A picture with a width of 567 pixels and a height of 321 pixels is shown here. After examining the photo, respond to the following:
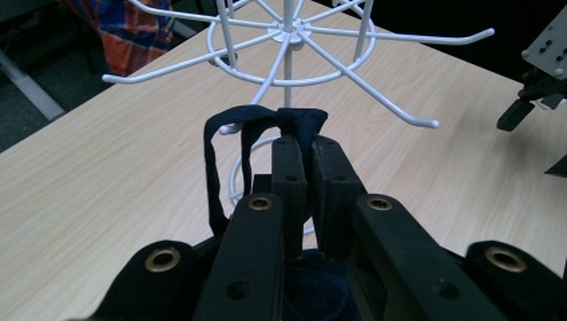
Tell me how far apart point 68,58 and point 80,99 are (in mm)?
317

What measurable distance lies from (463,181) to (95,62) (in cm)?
156.6

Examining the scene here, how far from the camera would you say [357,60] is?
160 millimetres

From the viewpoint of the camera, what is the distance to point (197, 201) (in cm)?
33.5

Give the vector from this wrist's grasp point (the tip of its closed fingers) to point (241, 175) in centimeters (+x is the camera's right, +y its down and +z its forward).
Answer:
(-6.2, 1.7, 24.4)

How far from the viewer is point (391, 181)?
1.165 ft

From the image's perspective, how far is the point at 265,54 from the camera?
0.492 m

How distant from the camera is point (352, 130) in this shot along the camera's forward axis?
0.400m

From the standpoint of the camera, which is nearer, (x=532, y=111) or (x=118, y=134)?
(x=118, y=134)

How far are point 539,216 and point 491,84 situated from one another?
22.8 cm

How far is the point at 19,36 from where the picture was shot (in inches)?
56.08

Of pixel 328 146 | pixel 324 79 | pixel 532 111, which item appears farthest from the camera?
pixel 532 111

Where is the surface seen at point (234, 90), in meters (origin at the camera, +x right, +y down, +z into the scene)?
(-0.074, -0.107, 0.441)

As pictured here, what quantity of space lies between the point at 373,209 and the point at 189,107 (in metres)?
0.391

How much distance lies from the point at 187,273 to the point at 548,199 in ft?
1.455

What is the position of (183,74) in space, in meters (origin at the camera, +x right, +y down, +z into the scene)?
(-0.159, -0.138, 0.462)

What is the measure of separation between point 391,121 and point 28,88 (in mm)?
1509

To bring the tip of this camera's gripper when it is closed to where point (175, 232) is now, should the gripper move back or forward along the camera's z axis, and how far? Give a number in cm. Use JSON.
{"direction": "forward", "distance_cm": 20.2}

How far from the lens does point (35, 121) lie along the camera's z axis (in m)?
1.162

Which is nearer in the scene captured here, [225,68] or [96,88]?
[225,68]

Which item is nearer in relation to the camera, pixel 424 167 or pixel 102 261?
pixel 102 261

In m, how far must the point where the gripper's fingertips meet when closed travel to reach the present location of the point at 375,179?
0.266

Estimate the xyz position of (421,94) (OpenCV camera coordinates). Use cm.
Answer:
(21.3, -10.2, 44.5)

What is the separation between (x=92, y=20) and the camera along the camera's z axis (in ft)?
2.679

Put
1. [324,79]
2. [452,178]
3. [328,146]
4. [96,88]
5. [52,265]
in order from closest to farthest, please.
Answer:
1. [328,146]
2. [324,79]
3. [52,265]
4. [452,178]
5. [96,88]

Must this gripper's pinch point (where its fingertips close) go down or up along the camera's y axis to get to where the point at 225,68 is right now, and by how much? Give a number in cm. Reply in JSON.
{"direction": "up", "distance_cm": 5.2}

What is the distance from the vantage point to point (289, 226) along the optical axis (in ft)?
0.281
